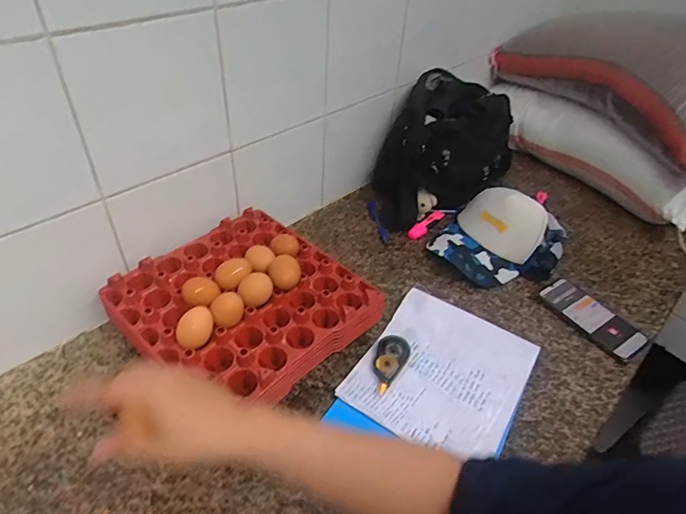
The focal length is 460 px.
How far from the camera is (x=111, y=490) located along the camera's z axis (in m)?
0.528

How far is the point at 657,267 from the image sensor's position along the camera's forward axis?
895 mm

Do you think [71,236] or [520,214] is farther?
[520,214]

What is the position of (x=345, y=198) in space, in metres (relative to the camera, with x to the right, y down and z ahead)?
(0.004, -0.126, 0.994)

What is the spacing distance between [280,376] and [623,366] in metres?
0.525

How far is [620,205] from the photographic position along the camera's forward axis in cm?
103.5

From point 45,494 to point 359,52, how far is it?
782 mm

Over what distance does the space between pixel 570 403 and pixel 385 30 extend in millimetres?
679

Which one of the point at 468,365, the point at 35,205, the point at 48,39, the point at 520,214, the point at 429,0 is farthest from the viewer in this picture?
the point at 429,0

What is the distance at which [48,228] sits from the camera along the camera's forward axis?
591 millimetres

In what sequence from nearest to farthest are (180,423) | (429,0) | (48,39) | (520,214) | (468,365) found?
1. (180,423)
2. (48,39)
3. (468,365)
4. (520,214)
5. (429,0)

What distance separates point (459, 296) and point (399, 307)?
4.86 inches

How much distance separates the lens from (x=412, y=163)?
34.84 inches

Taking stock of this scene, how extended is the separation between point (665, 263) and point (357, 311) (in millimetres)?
671

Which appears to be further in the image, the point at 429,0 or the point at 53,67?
the point at 429,0

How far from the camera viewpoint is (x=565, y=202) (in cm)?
106.6

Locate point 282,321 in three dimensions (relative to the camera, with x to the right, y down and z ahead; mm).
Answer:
(-82, 88, 630)

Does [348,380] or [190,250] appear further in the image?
[190,250]

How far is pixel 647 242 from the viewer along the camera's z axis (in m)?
0.954

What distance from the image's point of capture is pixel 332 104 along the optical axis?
0.849 metres

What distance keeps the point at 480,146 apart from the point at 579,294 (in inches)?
12.65

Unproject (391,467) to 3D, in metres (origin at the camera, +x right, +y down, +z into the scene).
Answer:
(0.040, 0.172, 0.380)

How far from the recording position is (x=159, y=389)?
1.211 ft
